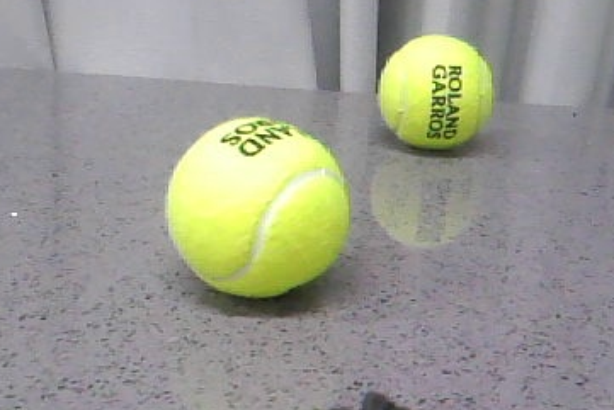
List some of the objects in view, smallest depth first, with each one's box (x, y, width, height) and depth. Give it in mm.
1. yellow tennis ball: [167, 117, 183, 181], 285 mm
2. yellow tennis ball: [378, 34, 115, 116], 474 mm

